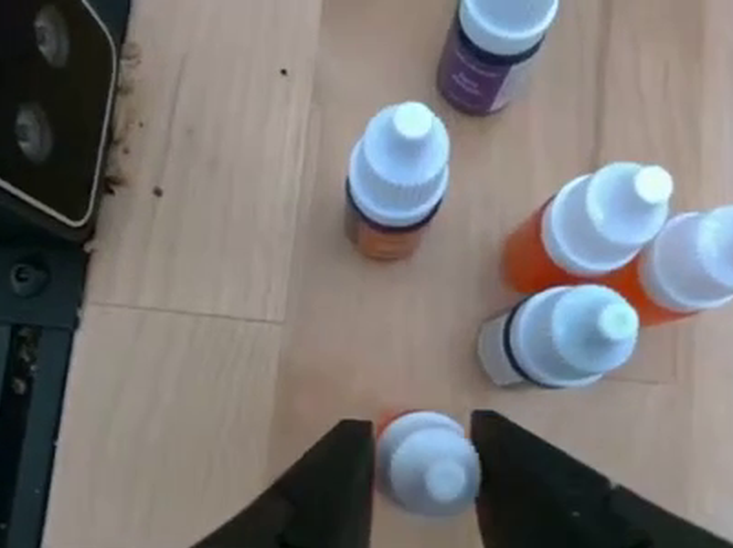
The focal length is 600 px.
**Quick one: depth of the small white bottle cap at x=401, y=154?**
Close to 9.5 cm.

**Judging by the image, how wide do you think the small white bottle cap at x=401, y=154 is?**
1.7 cm wide.

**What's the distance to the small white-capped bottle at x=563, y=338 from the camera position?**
9.2 cm, roughly.

